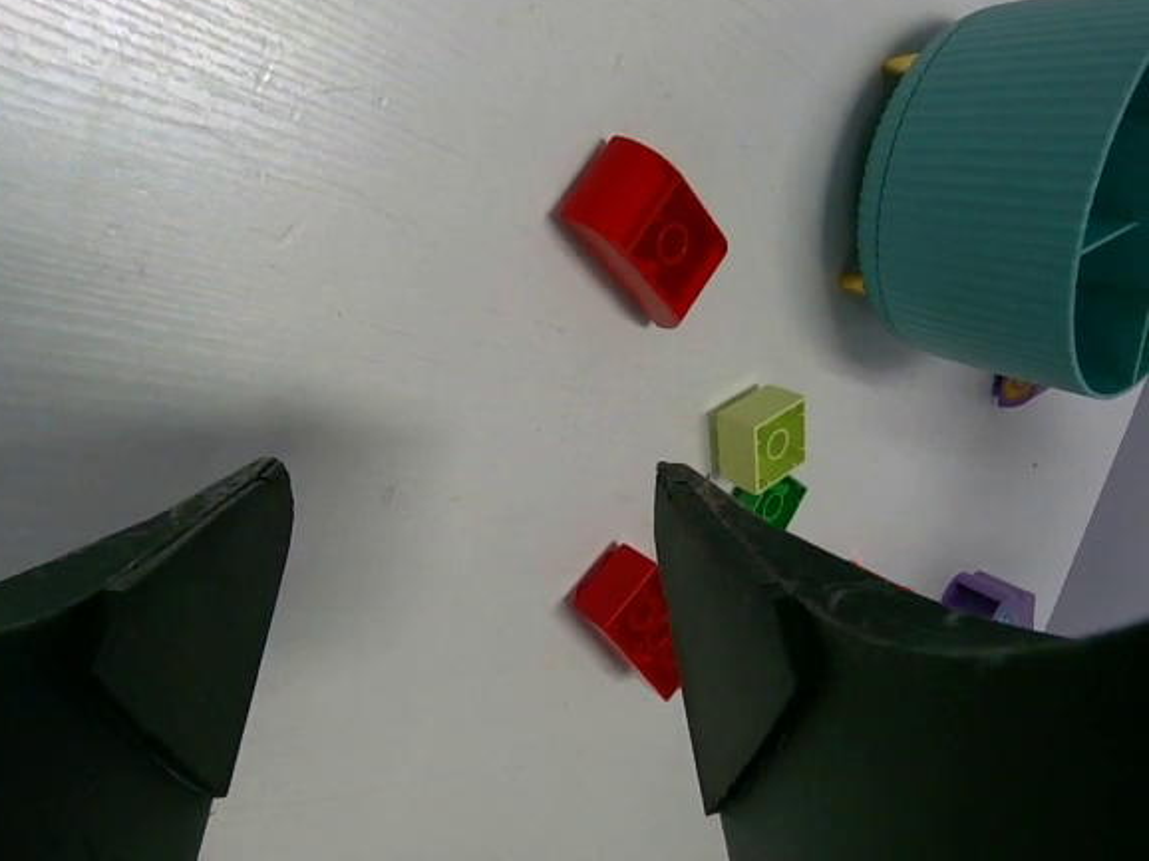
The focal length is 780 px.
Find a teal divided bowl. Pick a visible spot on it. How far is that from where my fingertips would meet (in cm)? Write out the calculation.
Where the fingertips would meet: pixel (469, 479), depth ≈ 14.9 cm
Teal divided bowl: pixel (1004, 185), depth ≈ 25.8 cm
Forward = object depth - fingertip depth = 25.8 - 14.9 = 10.9 cm
Right of the fingertips ≈ 17.5 cm
Down from the fingertips ≈ -8.5 cm
Straight-line distance = √(forward² + right² + down²) = √(10.9² + 17.5² + (-8.5)²) = 22.3 cm
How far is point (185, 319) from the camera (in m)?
0.19
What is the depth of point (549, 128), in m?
0.24
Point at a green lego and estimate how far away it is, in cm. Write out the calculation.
Pixel: (758, 428)
Edge pixels: (758, 388), (758, 492)
Span in pixels = 492 - 388 = 104 px
Physical span ≈ 4.2 cm
Depth = focal length · physical span / span in pixels = 780 · 4.2 / 104 = 31.5 cm
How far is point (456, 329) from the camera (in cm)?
23.7
